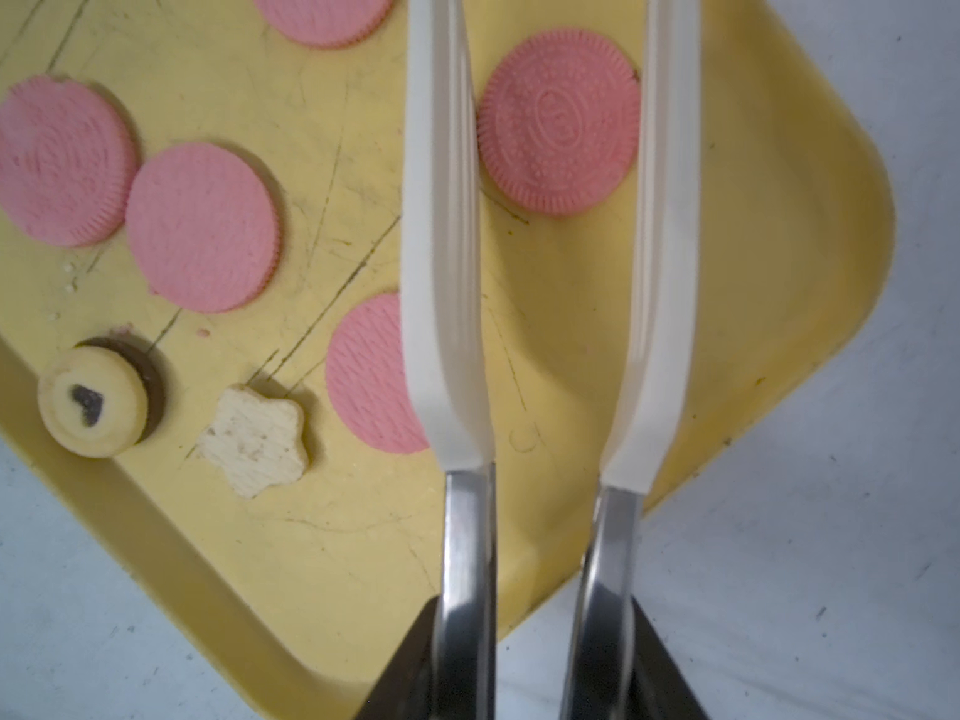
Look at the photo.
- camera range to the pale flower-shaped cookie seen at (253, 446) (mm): 122
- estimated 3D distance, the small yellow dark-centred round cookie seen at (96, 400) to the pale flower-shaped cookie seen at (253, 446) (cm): 4.7
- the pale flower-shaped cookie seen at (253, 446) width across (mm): 29
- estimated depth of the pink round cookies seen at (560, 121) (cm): 11.2
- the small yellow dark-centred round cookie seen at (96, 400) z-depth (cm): 12.1
